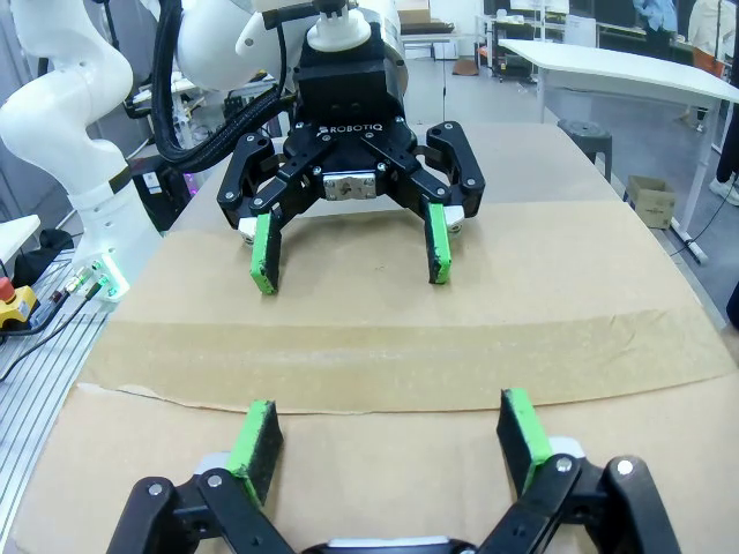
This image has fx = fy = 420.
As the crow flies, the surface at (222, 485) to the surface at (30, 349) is 693 mm.
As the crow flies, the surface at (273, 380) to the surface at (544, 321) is 118 mm.
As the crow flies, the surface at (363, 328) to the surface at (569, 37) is 5080 mm.
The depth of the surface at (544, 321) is 172 mm.
